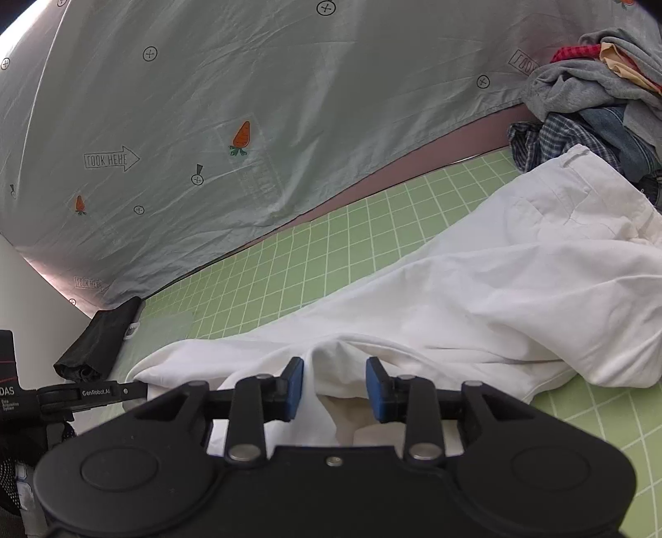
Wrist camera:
The surface at (111, 180) or the surface at (303, 24), farther from camera?
The surface at (111, 180)

the surface at (411, 160) or the surface at (230, 204) nearer to camera
The surface at (411, 160)

Along the camera's depth axis, how much farther is the surface at (235, 241) than the surface at (459, 496) (cm)?
About 61.0 centimetres

